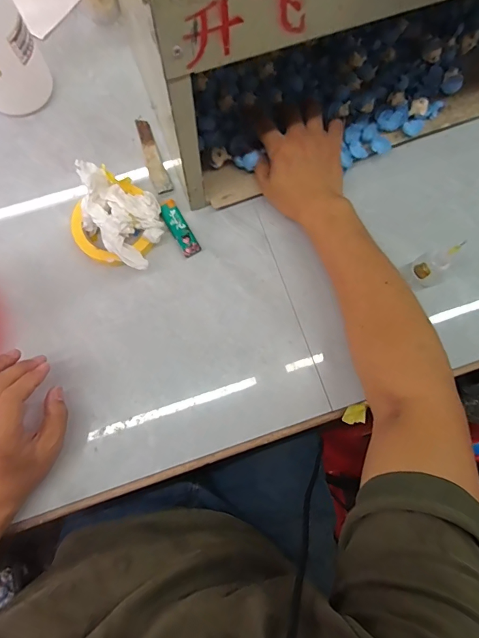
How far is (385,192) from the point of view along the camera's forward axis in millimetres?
533

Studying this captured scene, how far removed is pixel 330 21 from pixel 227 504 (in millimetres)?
553

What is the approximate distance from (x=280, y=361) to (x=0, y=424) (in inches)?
11.52

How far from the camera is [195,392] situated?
476 mm

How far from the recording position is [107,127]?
1.812ft

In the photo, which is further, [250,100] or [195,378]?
[250,100]

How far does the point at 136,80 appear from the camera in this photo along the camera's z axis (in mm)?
572

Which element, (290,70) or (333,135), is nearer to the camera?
(333,135)

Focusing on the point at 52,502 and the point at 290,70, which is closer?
the point at 52,502

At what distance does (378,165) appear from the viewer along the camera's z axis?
0.540 meters

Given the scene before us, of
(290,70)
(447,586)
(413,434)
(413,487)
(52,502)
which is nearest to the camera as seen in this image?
(447,586)

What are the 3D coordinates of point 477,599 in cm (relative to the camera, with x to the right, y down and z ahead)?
(13.6, 16.1, 23.3)

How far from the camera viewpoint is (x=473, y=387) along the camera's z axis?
779mm

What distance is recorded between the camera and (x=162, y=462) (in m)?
0.462

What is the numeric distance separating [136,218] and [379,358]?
1.046 feet

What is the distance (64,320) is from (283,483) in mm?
339

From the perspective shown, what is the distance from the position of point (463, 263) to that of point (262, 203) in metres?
0.264

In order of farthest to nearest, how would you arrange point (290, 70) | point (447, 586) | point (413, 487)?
point (290, 70), point (413, 487), point (447, 586)

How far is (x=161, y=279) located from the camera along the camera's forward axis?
507mm

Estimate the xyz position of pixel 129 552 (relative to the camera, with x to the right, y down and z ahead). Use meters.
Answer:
(-0.112, 0.238, 0.416)

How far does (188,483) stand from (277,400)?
21.5cm

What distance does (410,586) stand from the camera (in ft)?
0.792

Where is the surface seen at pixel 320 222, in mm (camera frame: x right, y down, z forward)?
(91, -109, 462)
